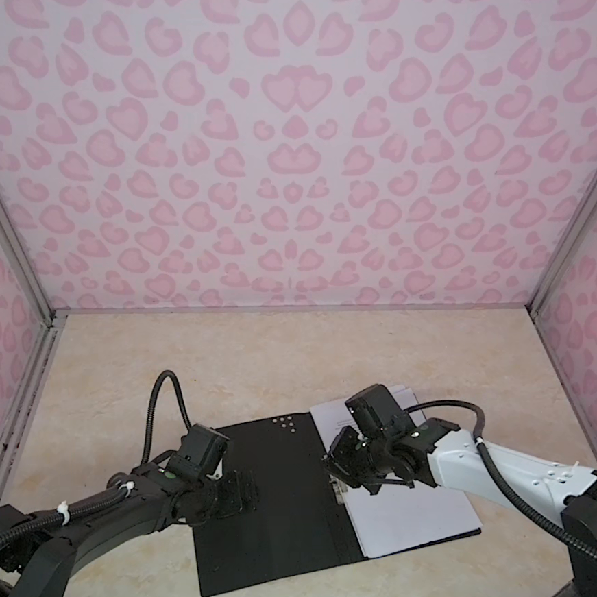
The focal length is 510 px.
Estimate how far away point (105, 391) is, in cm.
109.3
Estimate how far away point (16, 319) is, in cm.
115.5
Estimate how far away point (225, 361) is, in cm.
113.5
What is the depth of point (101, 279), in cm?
120.2
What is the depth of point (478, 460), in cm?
57.9
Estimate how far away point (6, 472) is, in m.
0.99
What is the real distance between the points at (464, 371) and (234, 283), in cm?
55.5
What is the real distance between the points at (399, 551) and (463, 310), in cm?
62.7
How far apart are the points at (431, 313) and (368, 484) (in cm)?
57.6
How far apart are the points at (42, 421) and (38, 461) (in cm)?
9.0
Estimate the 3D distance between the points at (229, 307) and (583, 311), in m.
0.79
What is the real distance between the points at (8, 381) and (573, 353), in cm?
125.3
